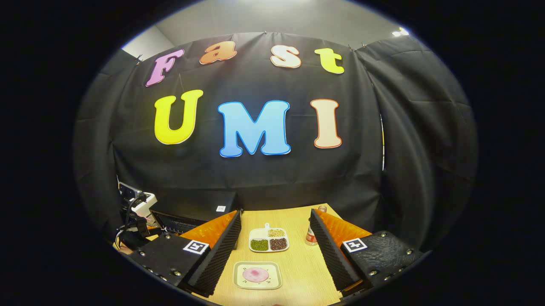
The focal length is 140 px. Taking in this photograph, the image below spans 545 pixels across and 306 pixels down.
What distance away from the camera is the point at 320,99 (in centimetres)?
60.2

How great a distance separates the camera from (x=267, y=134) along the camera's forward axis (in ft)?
1.984

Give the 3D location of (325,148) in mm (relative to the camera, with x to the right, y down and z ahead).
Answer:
(262, -43, 646)

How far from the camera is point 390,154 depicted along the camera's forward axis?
0.587 m

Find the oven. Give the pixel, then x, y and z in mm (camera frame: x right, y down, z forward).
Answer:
(192, 203), at (-302, 202, 411)

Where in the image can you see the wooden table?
[298,263]

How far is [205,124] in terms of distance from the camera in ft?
1.853

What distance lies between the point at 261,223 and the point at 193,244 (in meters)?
0.595

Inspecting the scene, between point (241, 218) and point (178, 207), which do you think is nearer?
point (178, 207)

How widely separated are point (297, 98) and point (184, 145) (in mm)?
613

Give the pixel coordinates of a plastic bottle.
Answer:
[310,236]

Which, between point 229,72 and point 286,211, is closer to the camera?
point 229,72

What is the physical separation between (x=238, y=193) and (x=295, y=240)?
378 mm

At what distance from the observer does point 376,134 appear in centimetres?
62.6

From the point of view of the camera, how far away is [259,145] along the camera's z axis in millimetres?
613

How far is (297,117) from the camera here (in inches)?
23.88

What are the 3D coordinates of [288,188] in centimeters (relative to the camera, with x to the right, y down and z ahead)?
(7.7, 18.5, 67.0)

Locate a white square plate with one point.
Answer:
[257, 275]

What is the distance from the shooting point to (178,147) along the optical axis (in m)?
0.560

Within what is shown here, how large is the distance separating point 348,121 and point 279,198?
0.597 metres

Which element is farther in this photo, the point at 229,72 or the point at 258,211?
the point at 258,211
